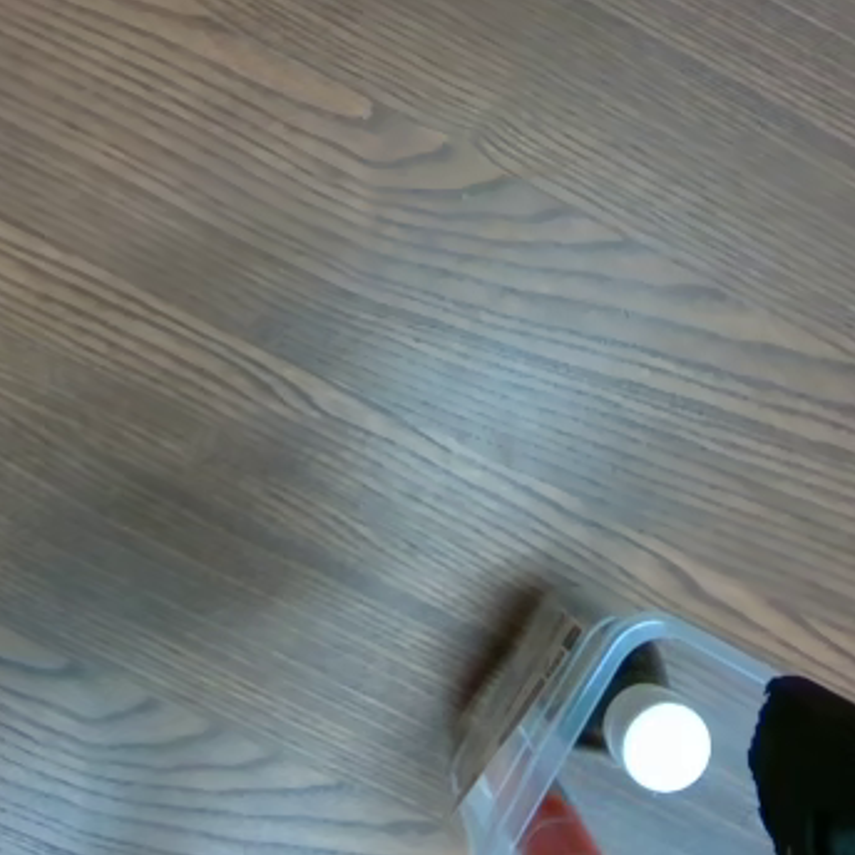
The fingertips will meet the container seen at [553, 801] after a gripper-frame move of 2.7 inches right, 7.1 inches down and 5.1 inches forward.
